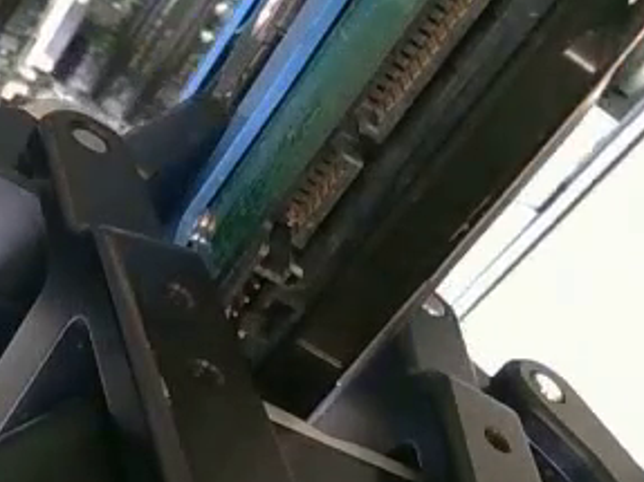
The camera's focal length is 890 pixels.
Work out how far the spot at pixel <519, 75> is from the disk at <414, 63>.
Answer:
roughly 1.2 cm
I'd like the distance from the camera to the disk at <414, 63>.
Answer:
roughly 10.0 cm
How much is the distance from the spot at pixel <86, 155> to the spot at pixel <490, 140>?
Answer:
roughly 4.7 cm
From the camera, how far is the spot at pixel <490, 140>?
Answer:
roughly 9.9 cm
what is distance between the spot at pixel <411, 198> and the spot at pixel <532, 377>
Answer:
roughly 3.5 cm
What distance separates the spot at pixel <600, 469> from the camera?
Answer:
roughly 11.0 cm
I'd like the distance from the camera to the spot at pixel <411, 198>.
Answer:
roughly 10.2 cm
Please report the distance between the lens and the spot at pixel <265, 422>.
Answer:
roughly 7.7 cm
